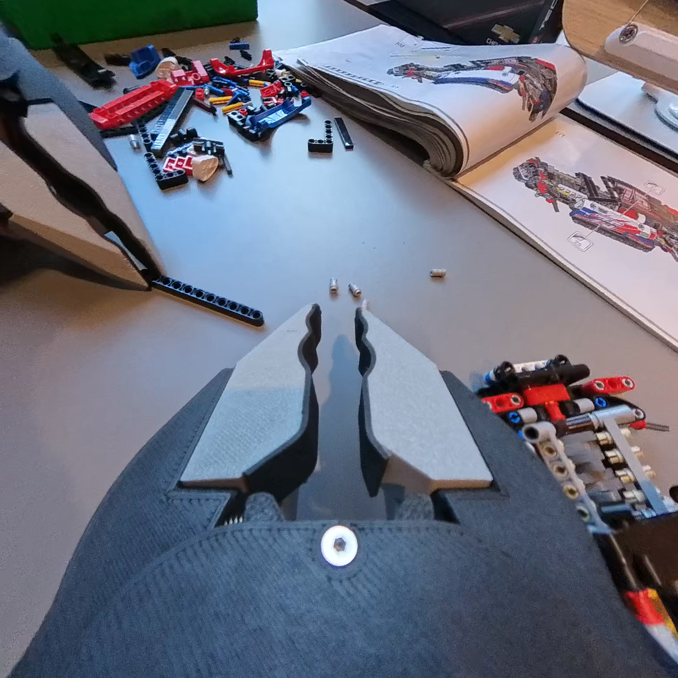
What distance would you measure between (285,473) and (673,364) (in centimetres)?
26.3

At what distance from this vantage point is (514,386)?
0.484 feet

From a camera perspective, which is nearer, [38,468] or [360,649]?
[360,649]

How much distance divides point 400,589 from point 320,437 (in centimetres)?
11.8

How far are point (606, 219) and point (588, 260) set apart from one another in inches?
2.25

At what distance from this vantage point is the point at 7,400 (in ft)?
0.52

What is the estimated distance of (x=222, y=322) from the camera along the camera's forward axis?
0.19 metres

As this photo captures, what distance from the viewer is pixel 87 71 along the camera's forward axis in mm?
306

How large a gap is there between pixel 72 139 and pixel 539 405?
291 millimetres

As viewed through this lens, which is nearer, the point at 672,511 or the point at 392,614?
the point at 392,614

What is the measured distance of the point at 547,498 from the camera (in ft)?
0.20

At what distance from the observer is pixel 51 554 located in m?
0.13

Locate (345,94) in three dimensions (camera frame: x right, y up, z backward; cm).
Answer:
(0.6, 23.9, -29.4)

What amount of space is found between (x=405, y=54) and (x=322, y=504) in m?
0.48

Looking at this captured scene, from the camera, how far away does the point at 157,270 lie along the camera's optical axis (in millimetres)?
193

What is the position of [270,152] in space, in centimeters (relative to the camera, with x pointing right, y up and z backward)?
(-6.3, 17.0, -27.3)

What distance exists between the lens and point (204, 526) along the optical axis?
55 millimetres

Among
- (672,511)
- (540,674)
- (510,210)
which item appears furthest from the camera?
(510,210)

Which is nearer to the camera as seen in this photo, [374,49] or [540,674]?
[540,674]

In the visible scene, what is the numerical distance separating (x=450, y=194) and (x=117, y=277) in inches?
10.23

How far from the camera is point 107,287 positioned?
7.67 inches

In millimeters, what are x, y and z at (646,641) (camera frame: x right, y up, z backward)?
(88, -87, -86)

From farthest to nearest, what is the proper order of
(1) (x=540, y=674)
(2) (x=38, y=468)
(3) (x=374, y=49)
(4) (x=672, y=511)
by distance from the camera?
(3) (x=374, y=49)
(2) (x=38, y=468)
(4) (x=672, y=511)
(1) (x=540, y=674)
